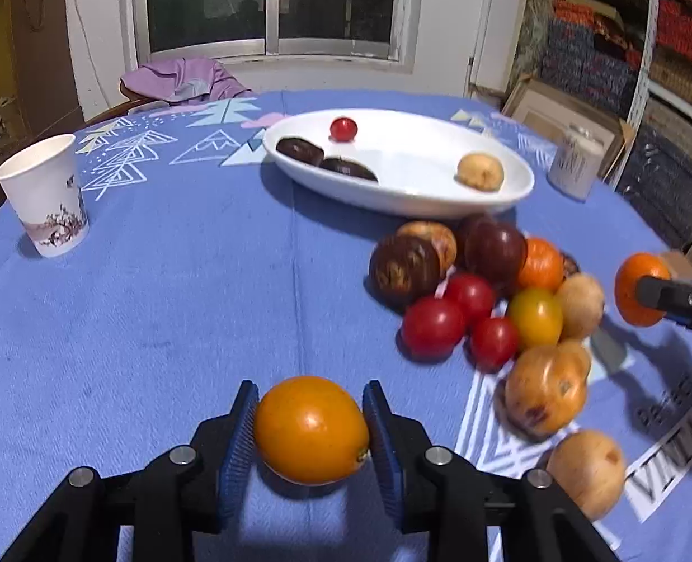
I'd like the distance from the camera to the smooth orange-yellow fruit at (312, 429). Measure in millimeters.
It's about 92 mm away.
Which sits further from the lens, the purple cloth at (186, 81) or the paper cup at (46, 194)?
The purple cloth lies farther out.
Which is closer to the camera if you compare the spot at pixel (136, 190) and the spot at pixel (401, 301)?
That's the spot at pixel (401, 301).
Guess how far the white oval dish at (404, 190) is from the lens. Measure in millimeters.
The white oval dish at (404, 190) sits about 209 mm away.
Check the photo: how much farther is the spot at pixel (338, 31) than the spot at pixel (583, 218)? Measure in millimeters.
Just about 866 mm.
